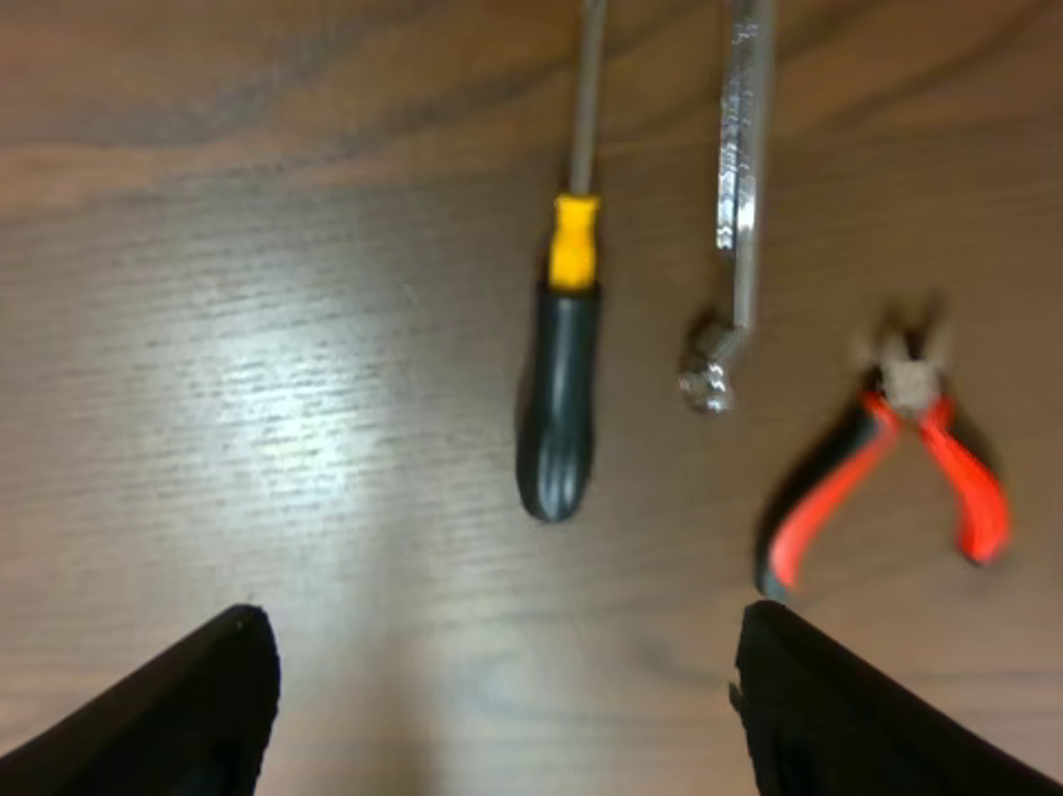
Query: Not the length, the width: how wide is the black tool handle at pixel [557, 425]? Roughly is fine. Use a full sentence.
Result: The black tool handle at pixel [557, 425] has a width of 2 centimeters.
Query: Depth reading at the red pliers? Roughly is fine. Use a full sentence.
Result: From the look of it, the red pliers are 22 centimeters from the camera.
Query: The black tool handle at pixel [557, 425] — depth? Roughly is fine. Use a full sentence.
Result: From the viewpoint of this photo, the black tool handle at pixel [557, 425] is 21 centimeters away.
